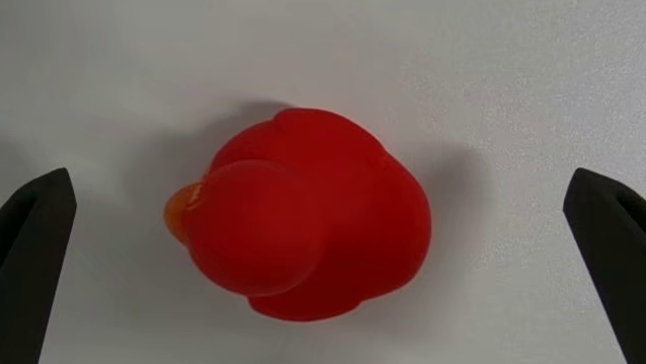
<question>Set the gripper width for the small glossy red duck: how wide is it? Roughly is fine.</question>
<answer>5 centimeters.</answer>
